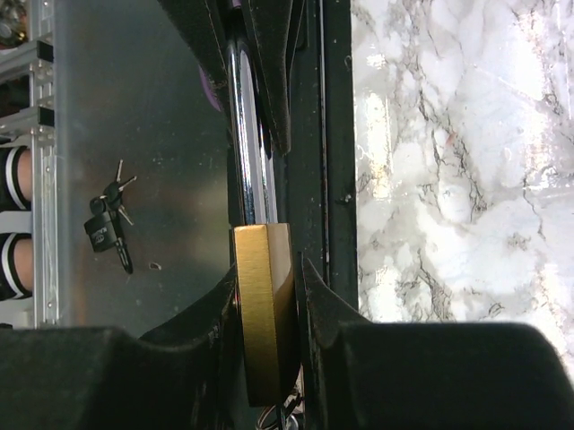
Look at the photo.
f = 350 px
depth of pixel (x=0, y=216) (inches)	31
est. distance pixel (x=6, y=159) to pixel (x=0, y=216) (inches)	6
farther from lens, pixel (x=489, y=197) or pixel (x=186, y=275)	pixel (x=186, y=275)
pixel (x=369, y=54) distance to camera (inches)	14
